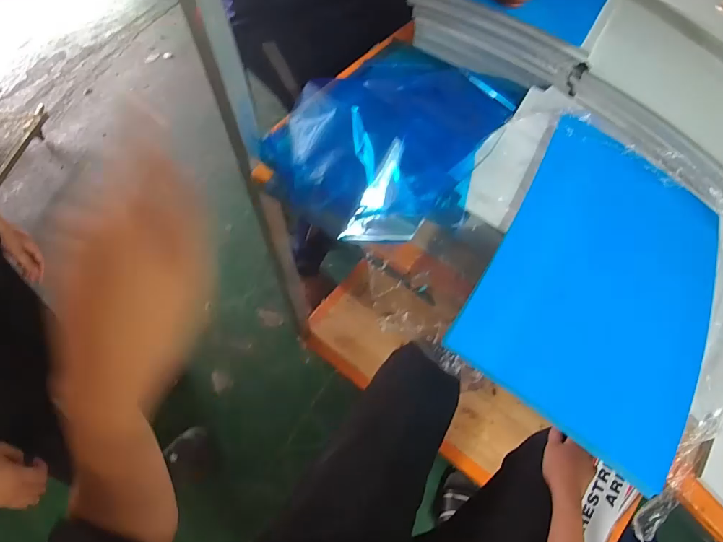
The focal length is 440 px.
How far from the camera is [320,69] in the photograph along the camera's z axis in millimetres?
794

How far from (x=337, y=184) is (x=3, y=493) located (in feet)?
1.804

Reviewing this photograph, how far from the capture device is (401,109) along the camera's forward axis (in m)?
0.560

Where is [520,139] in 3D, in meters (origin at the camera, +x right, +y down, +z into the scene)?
(0.189, -0.149, 0.470)

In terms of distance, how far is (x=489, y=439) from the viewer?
0.930 meters

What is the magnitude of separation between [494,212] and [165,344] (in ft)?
1.122

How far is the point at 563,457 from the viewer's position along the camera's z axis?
53.3 cm

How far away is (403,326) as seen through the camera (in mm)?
454

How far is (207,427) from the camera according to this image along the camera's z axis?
102.9cm

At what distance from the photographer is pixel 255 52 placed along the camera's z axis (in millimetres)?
733

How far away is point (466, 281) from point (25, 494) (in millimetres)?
547

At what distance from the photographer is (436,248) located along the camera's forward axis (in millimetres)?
473

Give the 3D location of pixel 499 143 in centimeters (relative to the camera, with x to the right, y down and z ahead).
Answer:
(16.0, -14.1, 46.7)

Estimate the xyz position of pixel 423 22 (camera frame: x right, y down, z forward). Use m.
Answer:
(0.116, -0.373, 0.595)

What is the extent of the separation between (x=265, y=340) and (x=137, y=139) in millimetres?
1131

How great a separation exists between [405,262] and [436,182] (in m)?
0.091

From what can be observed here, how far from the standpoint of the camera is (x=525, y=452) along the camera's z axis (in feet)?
2.027
